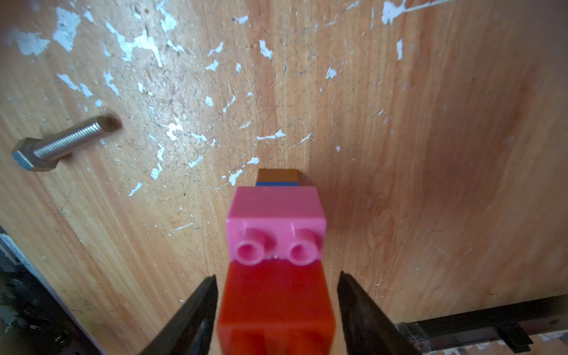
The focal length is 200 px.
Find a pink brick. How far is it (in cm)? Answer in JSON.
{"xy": [277, 222], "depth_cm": 6.5}
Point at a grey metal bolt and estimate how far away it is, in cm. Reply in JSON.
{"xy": [46, 151], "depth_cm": 14.4}
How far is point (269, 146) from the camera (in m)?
0.16
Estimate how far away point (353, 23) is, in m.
0.12
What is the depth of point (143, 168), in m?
0.17
